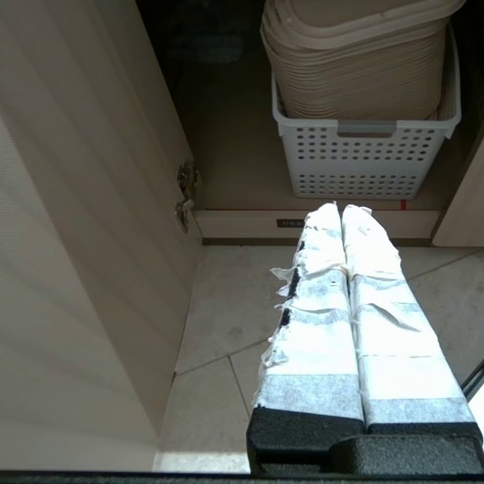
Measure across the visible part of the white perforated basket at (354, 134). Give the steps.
Physical size: about 24.7 cm
Opposite edges: (284, 148), (461, 114)
Apparent size = sqrt((461 - 284)^2 + (148 - 114)^2) = 180 px
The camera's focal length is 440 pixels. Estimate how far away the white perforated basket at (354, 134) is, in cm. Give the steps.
Distance from the camera = focal length * physical size / apparent size = 440 * 24.7 / 180 = 60.4 cm
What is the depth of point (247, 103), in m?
0.88
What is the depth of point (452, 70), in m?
0.61
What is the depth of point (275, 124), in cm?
84.5
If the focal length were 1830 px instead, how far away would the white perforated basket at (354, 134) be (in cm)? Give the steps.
Distance from the camera = focal length * physical size / apparent size = 1830 * 24.7 / 180 = 251.1 cm
